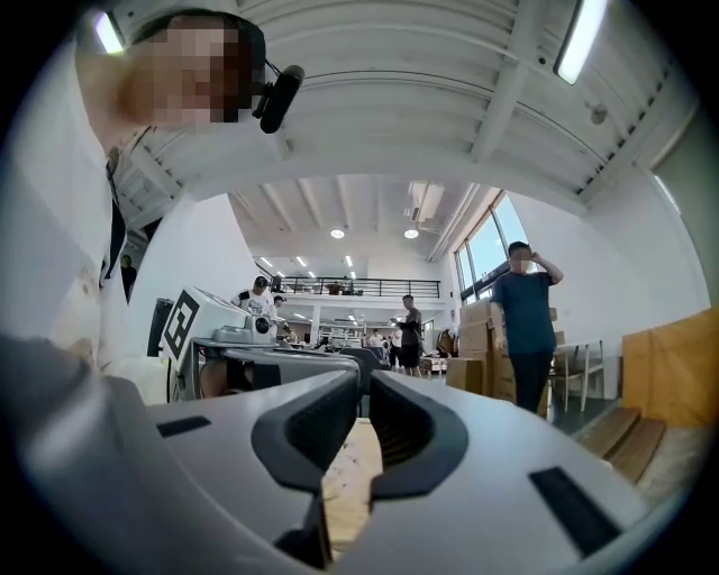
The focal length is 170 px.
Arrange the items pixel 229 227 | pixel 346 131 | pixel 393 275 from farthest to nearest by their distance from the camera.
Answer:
pixel 393 275 → pixel 229 227 → pixel 346 131

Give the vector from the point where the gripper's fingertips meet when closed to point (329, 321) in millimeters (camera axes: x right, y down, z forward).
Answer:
(-1385, 1502, 7095)

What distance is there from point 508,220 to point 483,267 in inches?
60.17

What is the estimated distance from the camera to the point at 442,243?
5.979m

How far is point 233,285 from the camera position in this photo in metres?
3.310

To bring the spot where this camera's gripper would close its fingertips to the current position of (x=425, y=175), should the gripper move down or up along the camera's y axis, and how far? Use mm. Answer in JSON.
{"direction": "up", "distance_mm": 1101}

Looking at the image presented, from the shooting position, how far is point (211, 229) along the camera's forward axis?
99.05 inches

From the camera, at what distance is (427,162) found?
4.127 feet

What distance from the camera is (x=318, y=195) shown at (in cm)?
555.3

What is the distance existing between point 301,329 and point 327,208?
5.339 meters

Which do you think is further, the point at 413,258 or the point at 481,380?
the point at 413,258

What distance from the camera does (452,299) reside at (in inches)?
230.46

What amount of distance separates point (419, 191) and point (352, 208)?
255.4 cm

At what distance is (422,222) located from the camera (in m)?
5.805

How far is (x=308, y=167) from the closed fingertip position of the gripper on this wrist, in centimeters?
182.8

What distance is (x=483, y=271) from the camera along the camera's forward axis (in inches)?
166.99

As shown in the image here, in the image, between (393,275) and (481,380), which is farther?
(393,275)

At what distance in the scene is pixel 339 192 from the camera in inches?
209.19

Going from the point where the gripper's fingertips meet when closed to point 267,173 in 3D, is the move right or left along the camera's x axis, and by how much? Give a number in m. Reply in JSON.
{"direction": "left", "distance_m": 0.981}

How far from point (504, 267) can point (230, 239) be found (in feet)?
20.474

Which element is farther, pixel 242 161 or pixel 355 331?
pixel 355 331

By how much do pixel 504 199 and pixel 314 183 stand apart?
5574mm

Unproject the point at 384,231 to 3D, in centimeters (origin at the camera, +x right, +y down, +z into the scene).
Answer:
(96.6, -227.7, 690.0)

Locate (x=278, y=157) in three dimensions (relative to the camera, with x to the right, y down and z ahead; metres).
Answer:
(-0.841, -1.291, 1.363)

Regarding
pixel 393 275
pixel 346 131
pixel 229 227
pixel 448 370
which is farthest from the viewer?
pixel 393 275

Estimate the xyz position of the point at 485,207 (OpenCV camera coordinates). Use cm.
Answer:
(342.7, -218.1, 382.5)

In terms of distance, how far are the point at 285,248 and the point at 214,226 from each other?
4691 millimetres
